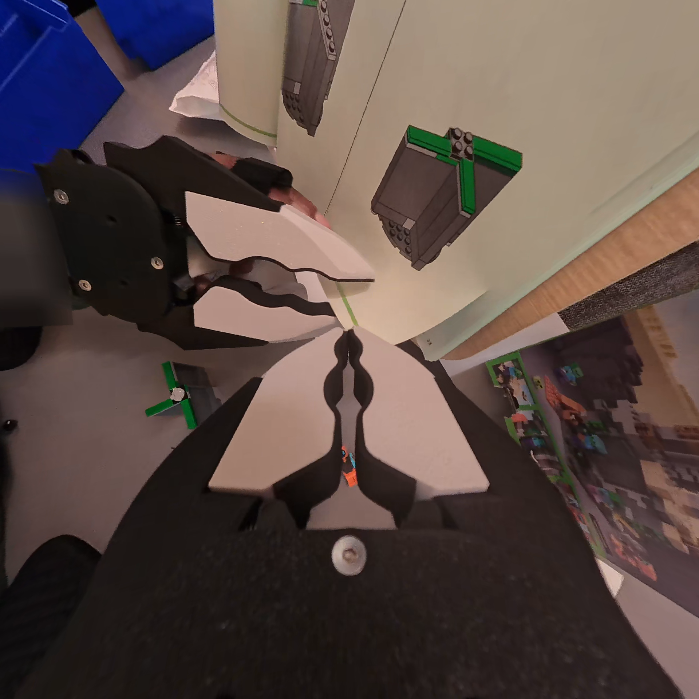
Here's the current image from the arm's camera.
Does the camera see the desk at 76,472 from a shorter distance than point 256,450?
No

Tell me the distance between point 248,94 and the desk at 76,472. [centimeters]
They're about 48.3 cm apart.

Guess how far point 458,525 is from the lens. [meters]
0.058 m from the camera.

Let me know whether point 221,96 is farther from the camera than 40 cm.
No

